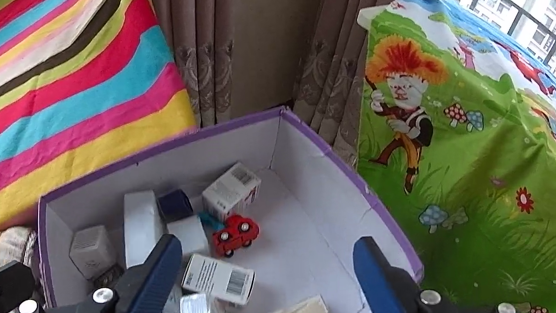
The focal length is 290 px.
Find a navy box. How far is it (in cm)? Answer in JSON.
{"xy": [175, 202], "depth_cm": 30.9}
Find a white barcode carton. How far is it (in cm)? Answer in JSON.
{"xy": [218, 277], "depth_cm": 26.9}
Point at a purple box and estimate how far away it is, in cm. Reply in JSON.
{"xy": [301, 132], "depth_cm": 32.0}
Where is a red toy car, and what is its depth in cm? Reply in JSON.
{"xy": [235, 234], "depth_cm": 30.8}
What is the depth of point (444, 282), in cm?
48.0
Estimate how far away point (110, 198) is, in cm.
27.5
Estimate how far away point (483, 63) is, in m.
0.354
